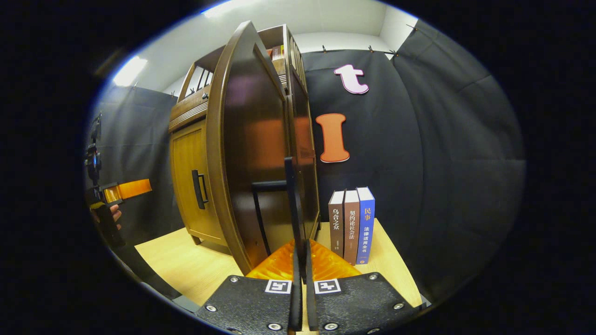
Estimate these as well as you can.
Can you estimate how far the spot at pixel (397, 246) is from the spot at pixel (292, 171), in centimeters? 105.8 centimetres.
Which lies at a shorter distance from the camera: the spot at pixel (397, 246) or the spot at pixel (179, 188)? The spot at pixel (179, 188).
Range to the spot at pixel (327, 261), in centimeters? 9.0 centimetres.
